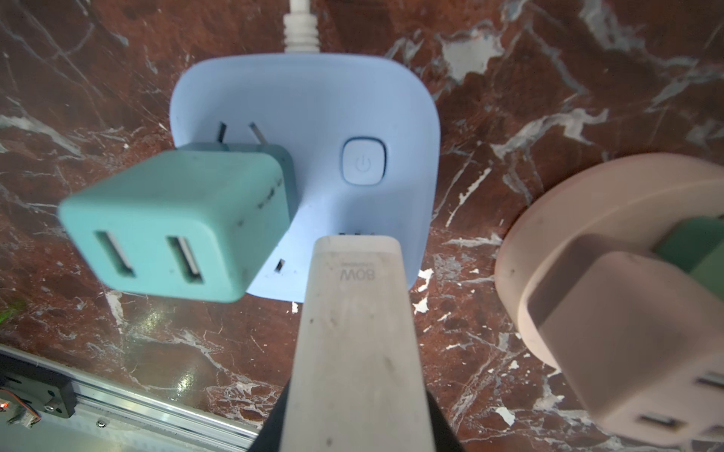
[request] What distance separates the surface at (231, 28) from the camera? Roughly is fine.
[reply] Maybe 10 cm.
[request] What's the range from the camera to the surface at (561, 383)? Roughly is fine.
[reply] Roughly 18 cm.
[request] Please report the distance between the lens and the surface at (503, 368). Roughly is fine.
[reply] I'd say 18 cm.
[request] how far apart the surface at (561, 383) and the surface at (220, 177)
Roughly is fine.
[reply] Around 24 cm.
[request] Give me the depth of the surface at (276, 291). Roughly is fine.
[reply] Approximately 12 cm.
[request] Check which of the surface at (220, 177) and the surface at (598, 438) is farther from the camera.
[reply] The surface at (598, 438).
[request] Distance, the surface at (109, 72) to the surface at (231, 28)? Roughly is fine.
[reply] About 6 cm, straight-line.
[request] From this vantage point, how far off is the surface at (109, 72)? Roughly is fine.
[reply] About 11 cm.
